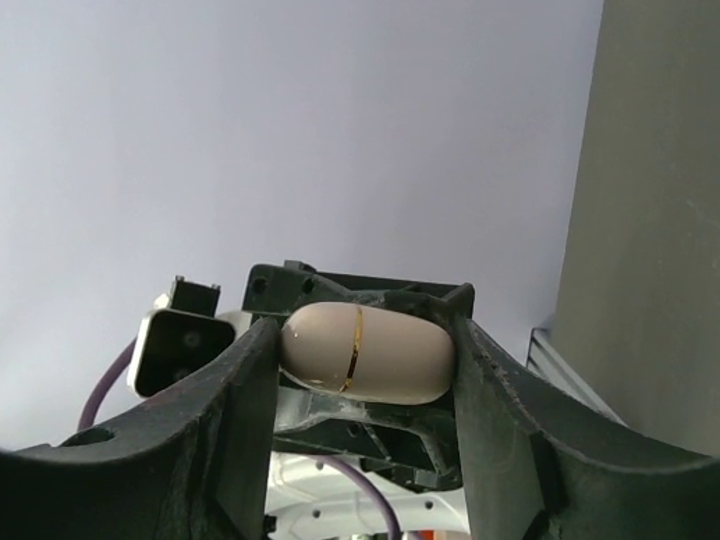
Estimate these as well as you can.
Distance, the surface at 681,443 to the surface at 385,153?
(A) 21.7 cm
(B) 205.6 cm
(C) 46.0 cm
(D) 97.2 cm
(C)
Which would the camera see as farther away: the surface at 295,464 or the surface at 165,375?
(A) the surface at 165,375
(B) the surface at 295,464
(B)
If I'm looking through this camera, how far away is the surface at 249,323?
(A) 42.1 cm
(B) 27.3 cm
(B)
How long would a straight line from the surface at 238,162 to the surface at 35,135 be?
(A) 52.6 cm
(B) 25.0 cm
(B)
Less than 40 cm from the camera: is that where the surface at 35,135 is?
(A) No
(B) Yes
(A)
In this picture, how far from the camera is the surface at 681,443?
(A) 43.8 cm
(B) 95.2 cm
(A)
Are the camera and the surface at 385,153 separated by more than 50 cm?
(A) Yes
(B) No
(A)
